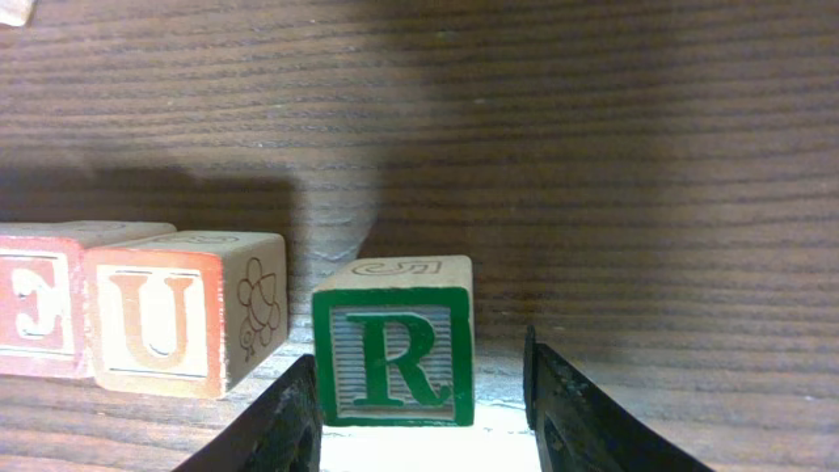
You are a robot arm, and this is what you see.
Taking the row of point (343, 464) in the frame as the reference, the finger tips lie above it.
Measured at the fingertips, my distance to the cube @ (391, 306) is 0.028 metres.
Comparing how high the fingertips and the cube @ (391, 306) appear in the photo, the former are lower.
